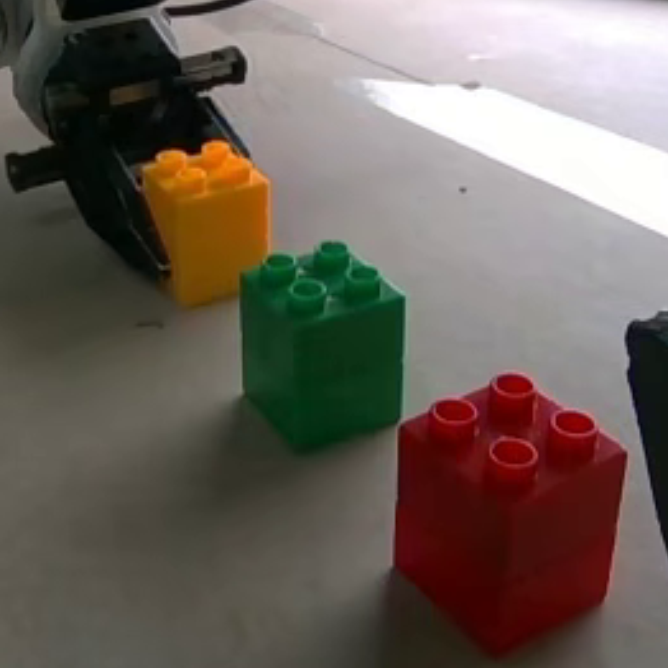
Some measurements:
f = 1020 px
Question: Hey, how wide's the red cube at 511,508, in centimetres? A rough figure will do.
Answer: Maybe 4 centimetres.

